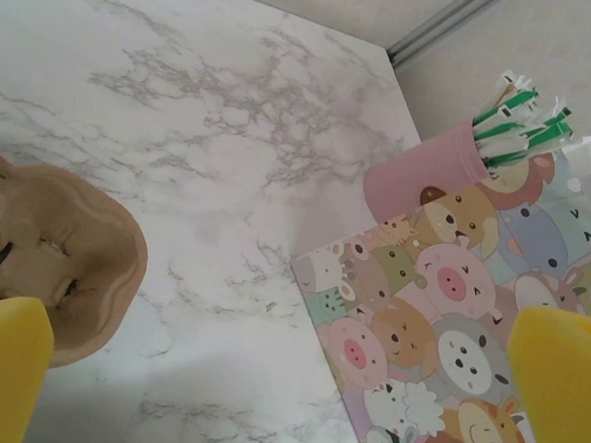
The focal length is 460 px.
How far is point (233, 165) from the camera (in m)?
0.470
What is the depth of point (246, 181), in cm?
47.5
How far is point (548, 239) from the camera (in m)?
0.298
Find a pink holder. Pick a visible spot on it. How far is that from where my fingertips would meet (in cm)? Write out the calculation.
Where the fingertips would meet: at (280, 326), depth ≈ 9.5 cm
Pink holder: at (446, 164), depth ≈ 52.1 cm
Ahead = object depth - fingertip depth = 52.1 - 9.5 = 42.6 cm
Right of the fingertips ≈ 19.2 cm
Down from the fingertips ≈ -5.1 cm
Distance = √(ahead² + right² + down²) = √(42.6² + 19.2² + (-5.1)²) = 47.0 cm
